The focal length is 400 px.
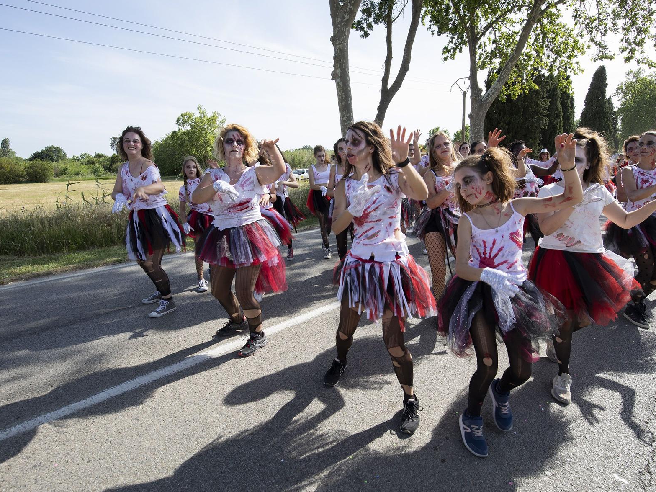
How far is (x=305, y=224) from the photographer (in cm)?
1158

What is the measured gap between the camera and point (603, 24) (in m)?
14.5

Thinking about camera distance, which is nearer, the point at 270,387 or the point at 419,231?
the point at 270,387

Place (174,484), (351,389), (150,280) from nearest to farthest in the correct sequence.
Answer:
1. (174,484)
2. (351,389)
3. (150,280)

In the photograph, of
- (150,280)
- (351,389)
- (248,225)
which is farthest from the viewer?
(150,280)

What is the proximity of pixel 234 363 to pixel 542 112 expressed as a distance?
27654 mm

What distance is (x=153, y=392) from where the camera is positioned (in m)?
3.28

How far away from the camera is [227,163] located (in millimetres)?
3858

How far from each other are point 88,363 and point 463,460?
10.8 ft

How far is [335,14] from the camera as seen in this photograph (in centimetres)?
1001

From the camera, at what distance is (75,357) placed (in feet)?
12.9

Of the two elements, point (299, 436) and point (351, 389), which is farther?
point (351, 389)

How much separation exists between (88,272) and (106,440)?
5.12 m

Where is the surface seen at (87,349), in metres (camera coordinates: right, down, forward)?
(-2.32, 1.00, 4.09)

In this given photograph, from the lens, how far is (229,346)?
4.03 meters

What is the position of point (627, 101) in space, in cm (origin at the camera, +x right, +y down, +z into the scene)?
(4167, -2008, 5348)

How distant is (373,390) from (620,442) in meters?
1.62

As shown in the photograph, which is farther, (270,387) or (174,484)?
(270,387)

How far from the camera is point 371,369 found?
11.3 feet

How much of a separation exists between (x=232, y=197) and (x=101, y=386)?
73.6 inches

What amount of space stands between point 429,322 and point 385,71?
10543mm

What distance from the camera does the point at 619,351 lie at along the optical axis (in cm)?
359

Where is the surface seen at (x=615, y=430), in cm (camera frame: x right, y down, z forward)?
(187, 120, 256)
